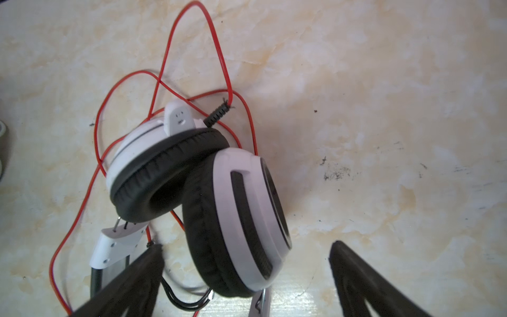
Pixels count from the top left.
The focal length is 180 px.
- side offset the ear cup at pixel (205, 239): 2.2 cm to the left
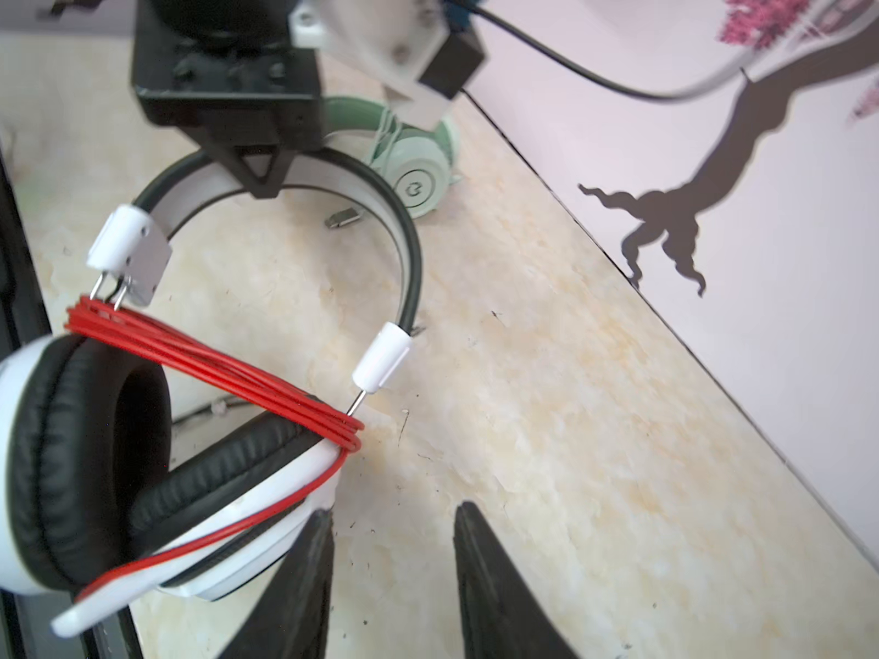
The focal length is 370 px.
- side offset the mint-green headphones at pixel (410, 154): 2.5 cm to the right
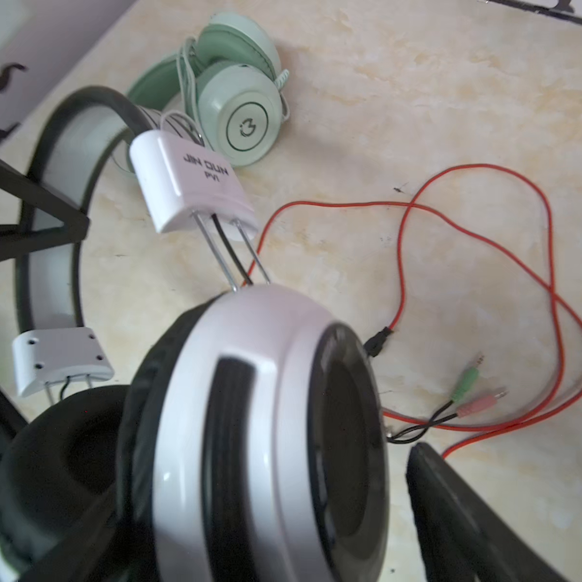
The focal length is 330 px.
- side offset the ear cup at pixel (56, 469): 8.9 cm to the left
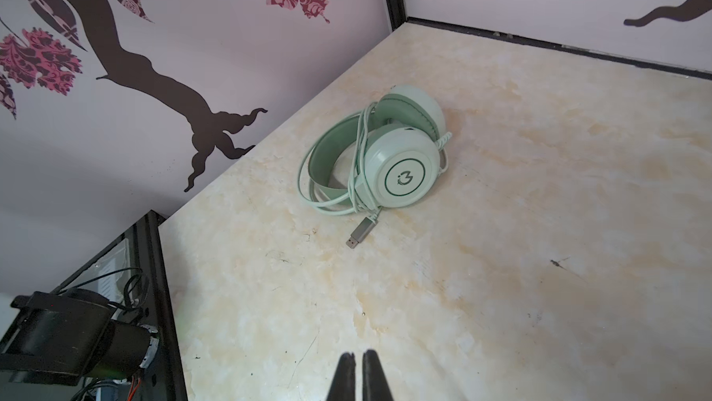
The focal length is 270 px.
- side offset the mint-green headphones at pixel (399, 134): 5.0 cm to the right
